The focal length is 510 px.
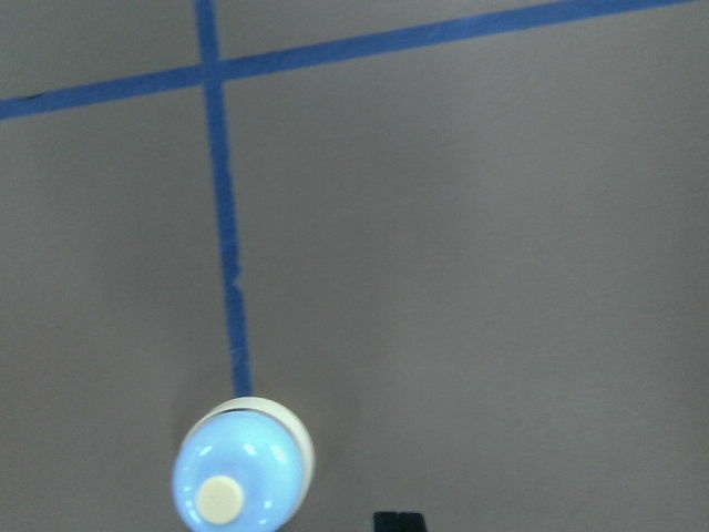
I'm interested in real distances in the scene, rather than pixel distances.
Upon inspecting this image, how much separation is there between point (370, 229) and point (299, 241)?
35 mm

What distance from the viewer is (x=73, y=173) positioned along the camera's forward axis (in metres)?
0.260

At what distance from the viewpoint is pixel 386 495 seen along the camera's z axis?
0.252 m

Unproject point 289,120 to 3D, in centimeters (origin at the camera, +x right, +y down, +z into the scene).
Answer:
(-3.2, -7.0, 25.0)

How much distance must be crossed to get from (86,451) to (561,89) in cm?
29.7

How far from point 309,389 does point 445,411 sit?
68 millimetres

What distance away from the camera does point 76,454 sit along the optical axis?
0.265 metres

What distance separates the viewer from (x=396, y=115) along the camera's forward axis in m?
0.246

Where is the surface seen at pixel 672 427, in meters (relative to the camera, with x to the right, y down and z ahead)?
(0.150, 0.077, 0.240)

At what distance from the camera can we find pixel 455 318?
0.809ft

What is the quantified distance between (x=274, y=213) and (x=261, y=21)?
0.093 m

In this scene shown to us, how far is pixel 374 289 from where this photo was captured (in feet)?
0.820

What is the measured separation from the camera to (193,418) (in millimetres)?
259

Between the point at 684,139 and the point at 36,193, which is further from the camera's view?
the point at 36,193

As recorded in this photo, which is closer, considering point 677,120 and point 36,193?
point 677,120

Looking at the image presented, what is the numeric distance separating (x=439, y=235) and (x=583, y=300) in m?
0.075

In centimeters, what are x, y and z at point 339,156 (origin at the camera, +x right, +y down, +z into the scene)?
(-0.7, -5.2, 24.9)

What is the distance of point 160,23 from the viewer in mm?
253

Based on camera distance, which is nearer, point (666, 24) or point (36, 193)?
point (666, 24)

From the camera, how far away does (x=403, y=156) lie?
24.6cm

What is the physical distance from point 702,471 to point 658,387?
45 millimetres
